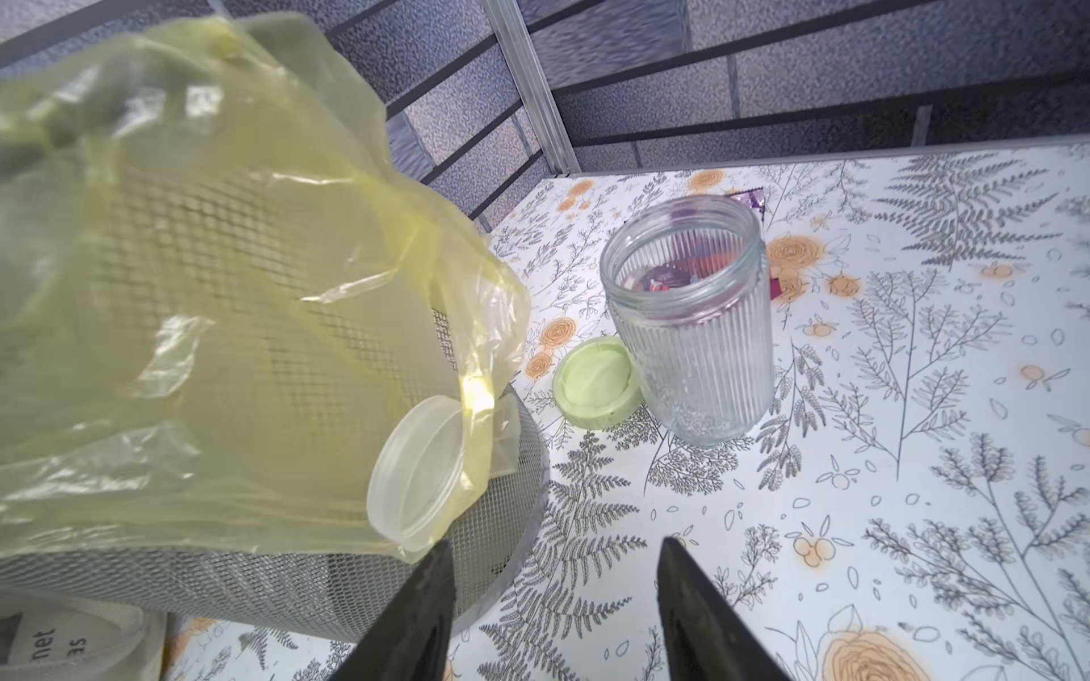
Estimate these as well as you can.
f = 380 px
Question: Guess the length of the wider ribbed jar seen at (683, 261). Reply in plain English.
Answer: Taking its longest dimension, the wider ribbed jar seen at (683, 261) measures about 13.7 centimeters.

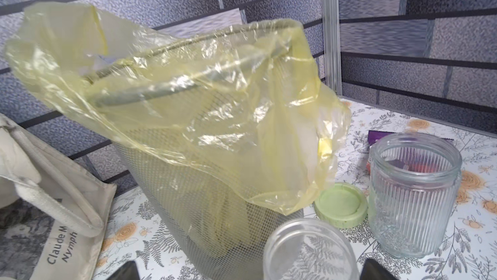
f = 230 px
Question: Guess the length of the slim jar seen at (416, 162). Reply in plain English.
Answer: Taking its longest dimension, the slim jar seen at (416, 162) measures about 13.5 centimeters.

